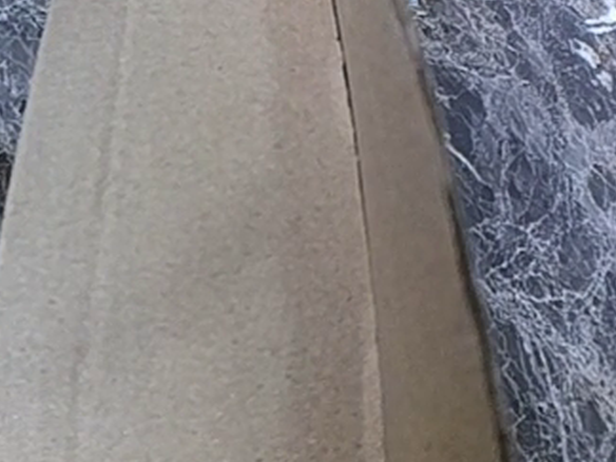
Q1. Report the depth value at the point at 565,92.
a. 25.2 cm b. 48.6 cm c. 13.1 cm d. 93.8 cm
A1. a.

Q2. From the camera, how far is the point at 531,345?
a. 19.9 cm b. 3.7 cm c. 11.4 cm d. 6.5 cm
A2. a.

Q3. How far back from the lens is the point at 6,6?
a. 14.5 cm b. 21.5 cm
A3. b.

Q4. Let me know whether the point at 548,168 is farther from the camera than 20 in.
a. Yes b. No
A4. b.

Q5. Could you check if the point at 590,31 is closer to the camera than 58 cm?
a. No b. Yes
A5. b.

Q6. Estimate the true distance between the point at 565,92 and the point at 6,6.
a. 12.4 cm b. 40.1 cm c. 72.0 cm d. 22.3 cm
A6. d.

